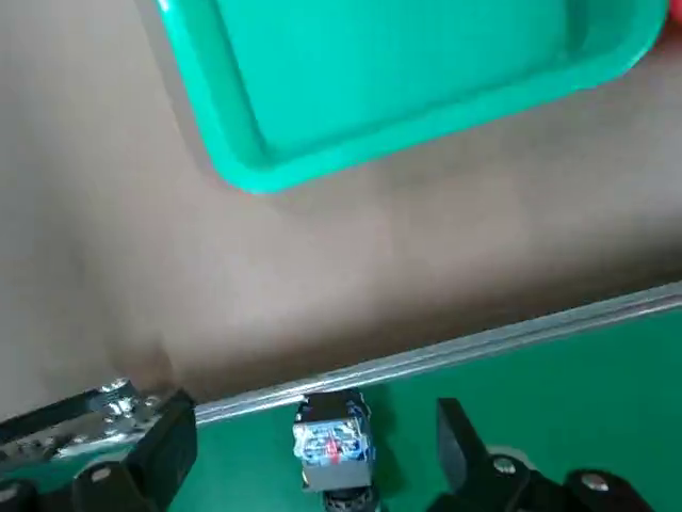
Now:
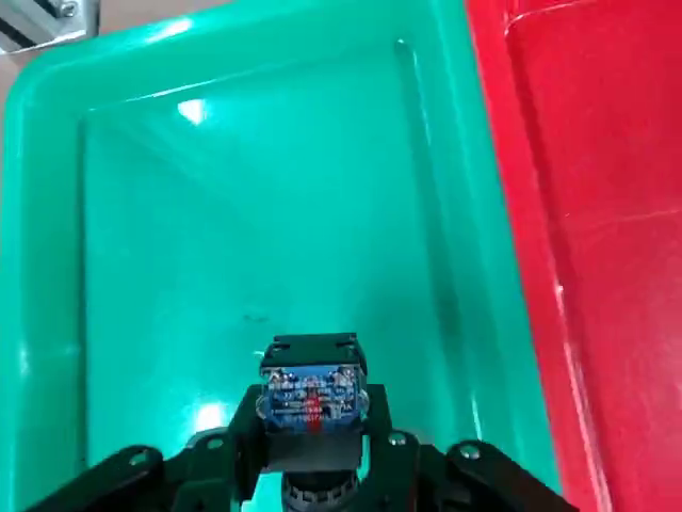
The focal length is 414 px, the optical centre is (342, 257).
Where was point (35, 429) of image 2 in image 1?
[192, 18]
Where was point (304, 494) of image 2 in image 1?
moved
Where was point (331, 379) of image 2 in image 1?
moved
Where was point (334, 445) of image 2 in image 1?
moved
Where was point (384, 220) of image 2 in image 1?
out of view
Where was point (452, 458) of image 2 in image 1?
on the gripper
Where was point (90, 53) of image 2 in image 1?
out of view
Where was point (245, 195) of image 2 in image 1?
out of view
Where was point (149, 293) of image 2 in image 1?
out of view
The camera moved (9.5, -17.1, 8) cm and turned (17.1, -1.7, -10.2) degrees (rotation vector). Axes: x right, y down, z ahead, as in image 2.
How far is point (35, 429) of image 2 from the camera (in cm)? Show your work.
Match in image 1: (192, 18)
Lens distortion: small
With the camera's turn undone = (192, 18) rotated by (-17.1, 1.7, 10.2) degrees = (251, 145)
Disparity in y = 145 − 429 = -284 px
Pixels from centre = 145 − 257 = -112 px
Depth = (focal length × move down − pixels from centre × move ahead) ÷ disparity = (414 × (-17.1) − (-112) × 8) ÷ (-284) = (-7079.4 − (-896)) ÷ (-284) = -6183.4 ÷ (-284) = 21.8 cm
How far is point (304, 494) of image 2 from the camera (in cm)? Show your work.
Match in image 1: it moved, so can't triangulate
Depth ≈ 13.0 cm
